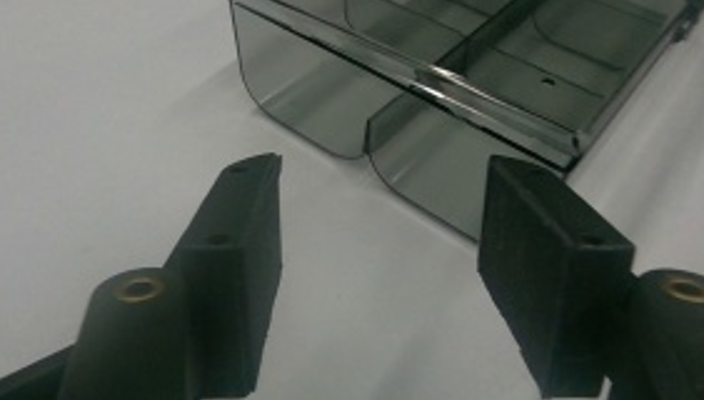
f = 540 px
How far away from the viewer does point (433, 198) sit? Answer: Roughly 17 cm from the viewpoint.
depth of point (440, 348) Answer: Close to 15 cm.
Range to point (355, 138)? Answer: 18 cm or so.
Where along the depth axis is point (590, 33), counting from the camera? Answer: Approximately 25 cm.
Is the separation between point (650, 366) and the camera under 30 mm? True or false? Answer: False
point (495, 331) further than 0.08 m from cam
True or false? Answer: True
